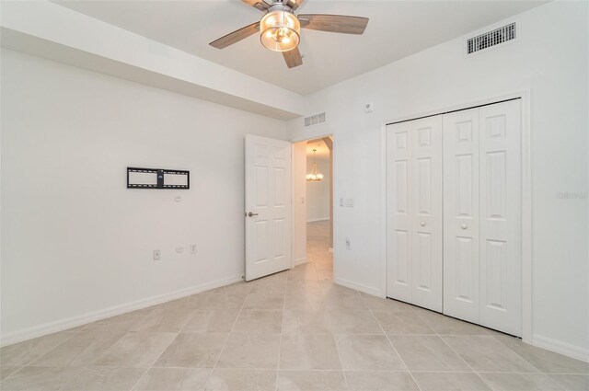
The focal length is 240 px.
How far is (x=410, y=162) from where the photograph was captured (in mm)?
2766

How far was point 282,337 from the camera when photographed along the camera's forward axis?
2.15m

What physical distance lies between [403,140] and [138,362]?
3283 mm

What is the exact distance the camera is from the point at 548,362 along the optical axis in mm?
1799

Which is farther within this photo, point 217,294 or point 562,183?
point 217,294

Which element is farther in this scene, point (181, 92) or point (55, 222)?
point (181, 92)

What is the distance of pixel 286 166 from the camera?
4.02 m

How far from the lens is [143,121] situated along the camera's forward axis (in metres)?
2.77

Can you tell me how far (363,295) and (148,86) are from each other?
11.9 ft

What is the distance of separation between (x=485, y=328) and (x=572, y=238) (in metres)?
1.06

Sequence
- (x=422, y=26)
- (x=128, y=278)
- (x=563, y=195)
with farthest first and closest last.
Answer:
1. (x=128, y=278)
2. (x=422, y=26)
3. (x=563, y=195)

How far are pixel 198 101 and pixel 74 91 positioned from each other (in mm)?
1238

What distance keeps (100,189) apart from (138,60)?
136 cm

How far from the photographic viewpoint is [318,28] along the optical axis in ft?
6.07

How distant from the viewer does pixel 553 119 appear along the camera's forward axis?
1.93 metres

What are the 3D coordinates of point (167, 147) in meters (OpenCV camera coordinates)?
(-1.56, -0.59, 2.95)

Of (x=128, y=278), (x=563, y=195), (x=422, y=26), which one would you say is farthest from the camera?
(x=128, y=278)

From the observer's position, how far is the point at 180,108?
305cm

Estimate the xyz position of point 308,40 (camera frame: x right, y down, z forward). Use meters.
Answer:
(0.14, -1.57, 2.43)

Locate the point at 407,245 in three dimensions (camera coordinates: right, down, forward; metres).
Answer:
(1.31, 0.58, 2.80)

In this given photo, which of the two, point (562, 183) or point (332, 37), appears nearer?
point (562, 183)

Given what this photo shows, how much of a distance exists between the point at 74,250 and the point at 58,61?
5.96ft

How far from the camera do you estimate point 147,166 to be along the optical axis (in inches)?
110
